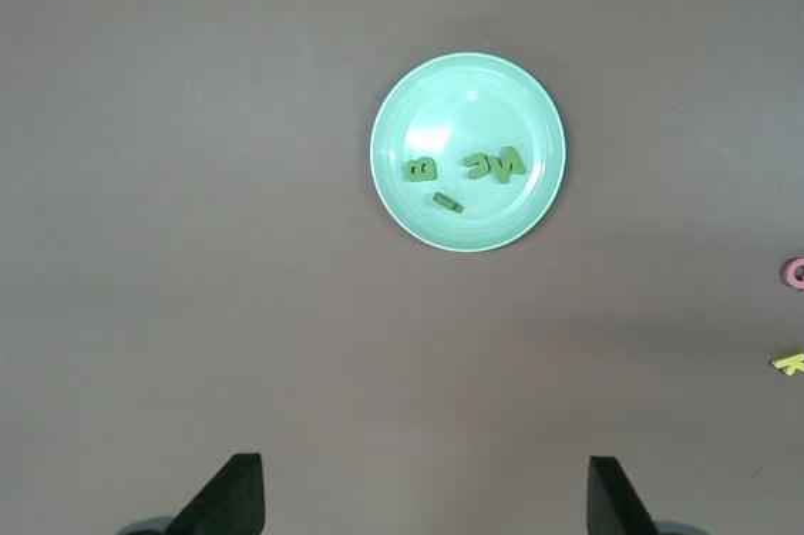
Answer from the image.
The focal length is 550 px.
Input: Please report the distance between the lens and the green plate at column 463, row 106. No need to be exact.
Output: 57 centimeters
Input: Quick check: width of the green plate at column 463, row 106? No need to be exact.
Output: 20 centimeters
